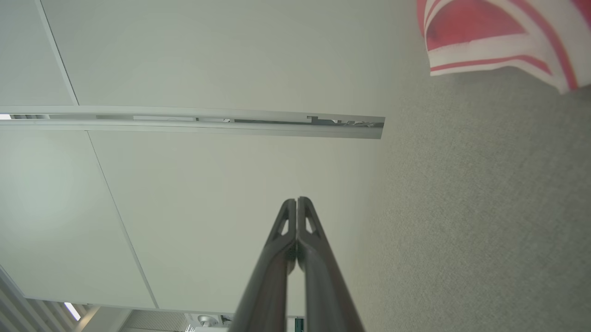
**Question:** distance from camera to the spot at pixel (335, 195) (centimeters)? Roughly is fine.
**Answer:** 84 centimeters

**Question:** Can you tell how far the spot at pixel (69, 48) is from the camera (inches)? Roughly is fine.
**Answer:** 25 inches

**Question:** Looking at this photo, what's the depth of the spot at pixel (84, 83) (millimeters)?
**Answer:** 690 millimeters

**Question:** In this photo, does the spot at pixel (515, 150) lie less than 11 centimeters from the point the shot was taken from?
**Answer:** Nope

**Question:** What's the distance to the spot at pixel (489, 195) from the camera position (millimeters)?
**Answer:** 172 millimeters

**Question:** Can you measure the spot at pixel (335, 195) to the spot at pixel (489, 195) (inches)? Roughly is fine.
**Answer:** 26 inches

